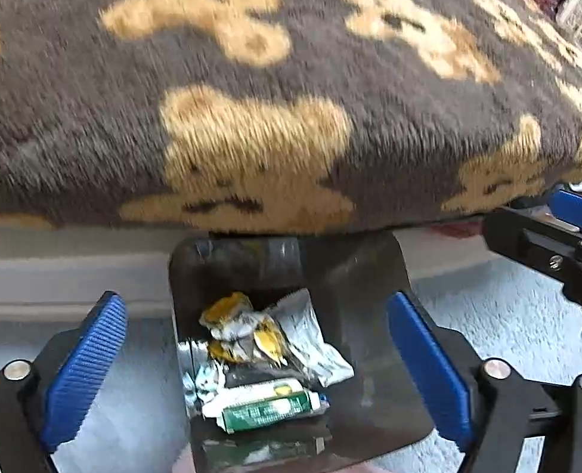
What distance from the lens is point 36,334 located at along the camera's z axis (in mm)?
398

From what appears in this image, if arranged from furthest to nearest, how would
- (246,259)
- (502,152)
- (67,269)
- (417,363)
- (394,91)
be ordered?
1. (246,259)
2. (67,269)
3. (502,152)
4. (394,91)
5. (417,363)

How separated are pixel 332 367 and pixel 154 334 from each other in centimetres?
23.1

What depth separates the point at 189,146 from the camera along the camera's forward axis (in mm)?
134

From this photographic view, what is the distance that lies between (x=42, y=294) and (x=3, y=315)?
0.441 ft

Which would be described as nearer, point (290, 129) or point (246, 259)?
point (290, 129)

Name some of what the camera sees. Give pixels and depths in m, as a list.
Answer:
- bin (372, 289): 0.352 m
- green-and-white packet (268, 410): 0.370 m

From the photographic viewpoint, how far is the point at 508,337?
0.585 m

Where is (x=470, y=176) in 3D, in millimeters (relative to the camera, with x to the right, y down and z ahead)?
(114, -35, 210)

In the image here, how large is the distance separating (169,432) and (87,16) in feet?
1.470

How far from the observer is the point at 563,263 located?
0.103 m

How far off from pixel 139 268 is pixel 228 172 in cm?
18.1

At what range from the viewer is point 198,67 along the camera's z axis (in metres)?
0.140

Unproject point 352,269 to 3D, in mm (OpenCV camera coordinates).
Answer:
(65, 35, 382)

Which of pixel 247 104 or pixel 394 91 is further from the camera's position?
pixel 394 91

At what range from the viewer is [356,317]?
383 millimetres

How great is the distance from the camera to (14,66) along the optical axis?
0.117 m

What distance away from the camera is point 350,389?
384mm
